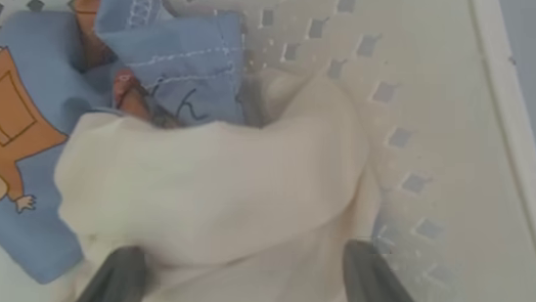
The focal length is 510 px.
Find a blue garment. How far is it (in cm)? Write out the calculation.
Position in the image: (183, 53)
Opposite edges: (95, 24), (240, 80)
Apparent size = √((240 - 95)² + (80 - 24)²) = 155 px
Physical size ≈ 3.5 cm
Distance = focal length · physical size / apparent size = 510 · 3.5 / 155 = 11.5 cm
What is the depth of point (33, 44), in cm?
13.0
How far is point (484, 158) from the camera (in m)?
0.096
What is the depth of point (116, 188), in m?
0.104
